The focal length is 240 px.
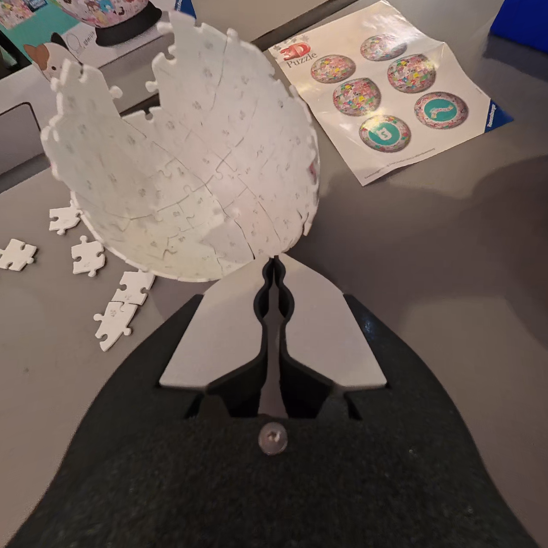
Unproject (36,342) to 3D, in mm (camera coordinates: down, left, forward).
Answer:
(55, 190, 191)

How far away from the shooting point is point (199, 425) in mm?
51

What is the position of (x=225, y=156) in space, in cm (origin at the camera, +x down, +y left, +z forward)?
(-8.2, 3.4, 16.5)

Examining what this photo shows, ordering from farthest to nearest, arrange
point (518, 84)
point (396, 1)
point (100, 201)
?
point (396, 1), point (518, 84), point (100, 201)

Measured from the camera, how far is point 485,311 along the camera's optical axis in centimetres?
16.2

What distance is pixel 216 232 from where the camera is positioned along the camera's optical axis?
18.3cm

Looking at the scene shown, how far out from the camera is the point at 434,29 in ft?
0.815

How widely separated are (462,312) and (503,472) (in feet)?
0.305

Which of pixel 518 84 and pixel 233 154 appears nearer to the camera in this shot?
pixel 233 154

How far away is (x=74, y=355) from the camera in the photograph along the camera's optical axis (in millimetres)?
184

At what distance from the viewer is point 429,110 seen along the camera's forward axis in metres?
0.218

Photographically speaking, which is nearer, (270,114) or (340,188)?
(270,114)

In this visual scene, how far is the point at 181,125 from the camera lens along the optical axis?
155 mm

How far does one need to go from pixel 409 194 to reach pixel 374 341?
0.555 ft

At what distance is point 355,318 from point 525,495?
0.535ft

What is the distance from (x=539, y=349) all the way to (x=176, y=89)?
28.0 cm

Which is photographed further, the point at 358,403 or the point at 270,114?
the point at 270,114

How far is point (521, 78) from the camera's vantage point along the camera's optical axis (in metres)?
0.217

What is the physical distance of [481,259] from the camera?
0.566ft

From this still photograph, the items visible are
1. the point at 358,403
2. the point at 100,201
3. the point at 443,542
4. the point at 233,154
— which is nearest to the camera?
the point at 443,542

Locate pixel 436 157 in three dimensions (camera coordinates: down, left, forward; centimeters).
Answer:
(-10.0, -14.1, 20.2)

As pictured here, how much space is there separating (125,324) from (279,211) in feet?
0.480

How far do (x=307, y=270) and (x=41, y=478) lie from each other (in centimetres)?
22.7
